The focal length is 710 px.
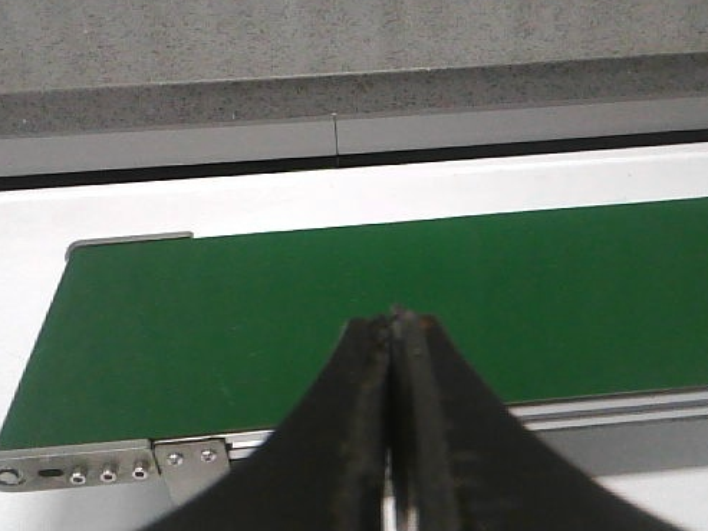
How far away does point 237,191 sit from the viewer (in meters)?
0.619

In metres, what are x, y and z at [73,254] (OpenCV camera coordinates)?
(-0.175, -0.008, 0.457)

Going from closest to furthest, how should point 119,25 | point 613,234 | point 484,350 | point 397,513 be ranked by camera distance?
point 397,513
point 484,350
point 613,234
point 119,25

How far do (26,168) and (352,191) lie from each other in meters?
0.283

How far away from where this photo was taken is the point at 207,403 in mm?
367

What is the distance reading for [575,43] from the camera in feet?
1.935

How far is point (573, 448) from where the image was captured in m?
0.416

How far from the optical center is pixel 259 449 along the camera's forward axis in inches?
2.95

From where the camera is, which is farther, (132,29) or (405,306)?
(132,29)

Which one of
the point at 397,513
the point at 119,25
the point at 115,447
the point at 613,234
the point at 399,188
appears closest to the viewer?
the point at 397,513

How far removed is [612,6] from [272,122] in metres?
0.340

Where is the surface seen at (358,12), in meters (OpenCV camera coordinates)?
(0.004, -0.242, 0.660)

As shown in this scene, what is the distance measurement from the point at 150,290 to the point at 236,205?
0.607 ft

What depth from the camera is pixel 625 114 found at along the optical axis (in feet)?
2.022

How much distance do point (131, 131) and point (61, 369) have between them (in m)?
0.271

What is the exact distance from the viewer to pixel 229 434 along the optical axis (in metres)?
0.354

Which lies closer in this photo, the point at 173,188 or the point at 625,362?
the point at 625,362

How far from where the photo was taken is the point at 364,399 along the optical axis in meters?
0.085

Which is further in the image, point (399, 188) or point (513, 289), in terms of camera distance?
point (399, 188)

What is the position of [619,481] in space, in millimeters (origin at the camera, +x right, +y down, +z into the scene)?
(147, 119, 399)

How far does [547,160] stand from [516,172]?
3.7cm

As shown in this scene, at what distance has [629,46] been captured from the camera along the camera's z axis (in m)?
0.581
